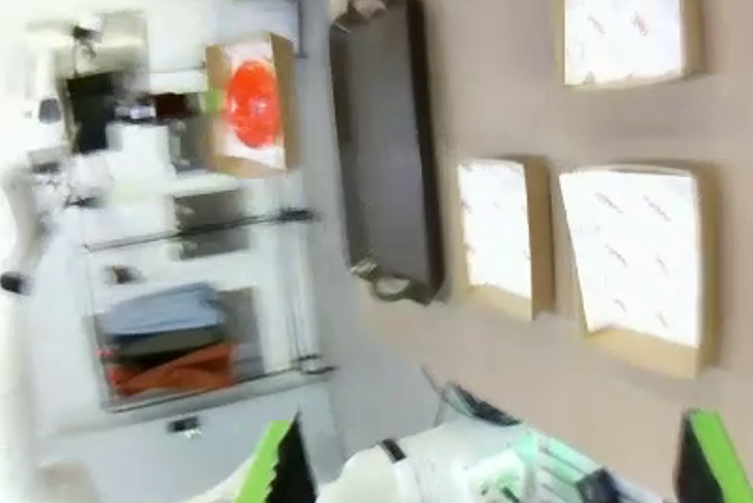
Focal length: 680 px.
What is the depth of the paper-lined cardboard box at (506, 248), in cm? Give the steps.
Physical size ≈ 15.1 cm
Endpoints: (503, 160), (509, 314)
Apparent size = sqrt((509 - 503)^2 + (314 - 160)^2) = 154 px
Distance from the camera = focal length * physical size / apparent size = 680 * 15.1 / 154 = 66.7 cm
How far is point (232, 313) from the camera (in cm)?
395.1
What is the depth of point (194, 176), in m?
3.762
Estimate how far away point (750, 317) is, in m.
0.434
